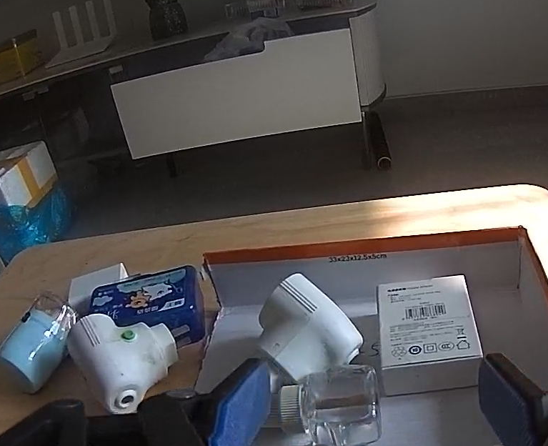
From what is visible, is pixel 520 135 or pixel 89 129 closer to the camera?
pixel 520 135

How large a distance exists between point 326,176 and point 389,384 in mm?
1166

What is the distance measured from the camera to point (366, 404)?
10.19 inches

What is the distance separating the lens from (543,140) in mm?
1357

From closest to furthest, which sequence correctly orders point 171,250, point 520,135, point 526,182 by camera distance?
1. point 171,250
2. point 526,182
3. point 520,135

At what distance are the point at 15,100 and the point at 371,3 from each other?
1035 millimetres

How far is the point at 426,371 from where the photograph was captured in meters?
0.274

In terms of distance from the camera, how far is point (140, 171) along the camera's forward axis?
1726 millimetres

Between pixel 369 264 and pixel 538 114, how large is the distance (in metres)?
1.417

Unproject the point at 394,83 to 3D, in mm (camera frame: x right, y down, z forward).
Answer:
(366, -436, 1596)

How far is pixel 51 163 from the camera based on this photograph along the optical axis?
1.461 meters

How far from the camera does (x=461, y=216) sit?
43.9 centimetres

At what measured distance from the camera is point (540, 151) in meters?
1.302

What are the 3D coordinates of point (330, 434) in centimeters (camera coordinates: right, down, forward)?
(2.7, 11.0, 26.3)

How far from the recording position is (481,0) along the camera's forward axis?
1404 millimetres

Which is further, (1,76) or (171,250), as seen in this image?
(1,76)

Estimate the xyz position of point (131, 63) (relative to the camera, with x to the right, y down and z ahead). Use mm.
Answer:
(-385, -413, 1326)

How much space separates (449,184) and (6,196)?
1.120 m

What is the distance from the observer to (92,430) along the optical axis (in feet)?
0.290

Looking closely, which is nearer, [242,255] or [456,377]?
[456,377]

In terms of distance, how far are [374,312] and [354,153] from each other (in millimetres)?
1192

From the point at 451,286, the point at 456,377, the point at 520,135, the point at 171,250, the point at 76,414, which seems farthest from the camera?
the point at 520,135

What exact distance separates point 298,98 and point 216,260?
897 millimetres
